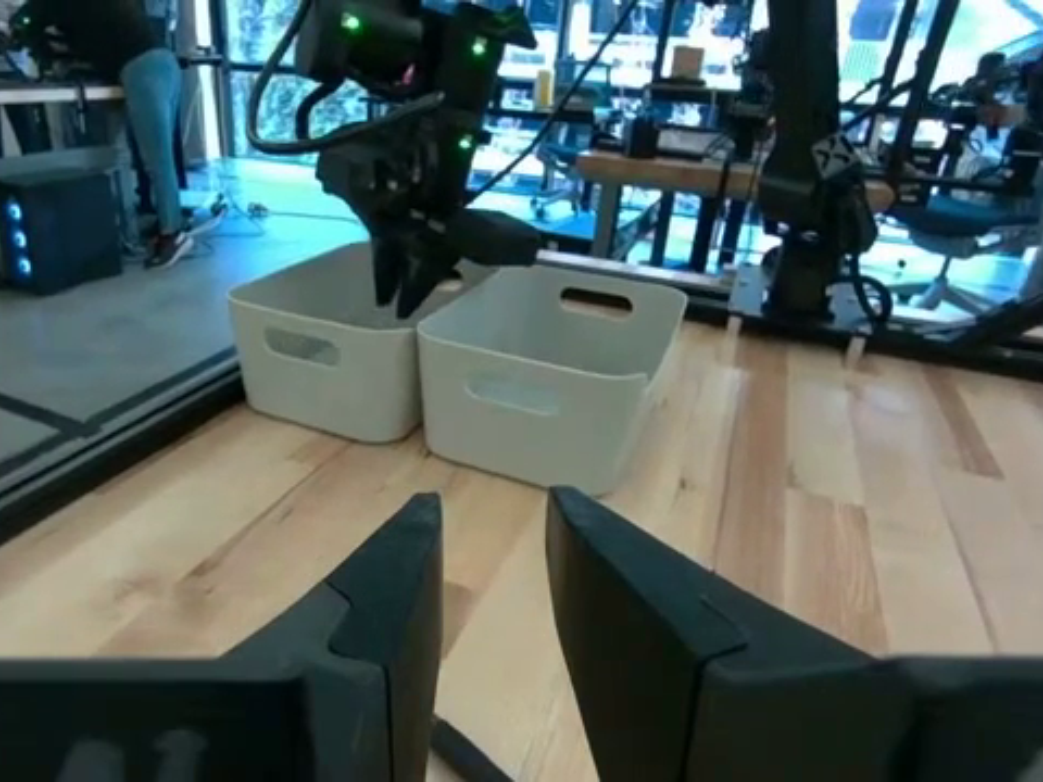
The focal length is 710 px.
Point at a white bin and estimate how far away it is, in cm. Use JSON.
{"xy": [324, 346], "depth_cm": 45.0}
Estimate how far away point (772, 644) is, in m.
0.060
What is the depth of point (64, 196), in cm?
323.6
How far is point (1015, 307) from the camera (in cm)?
59.3
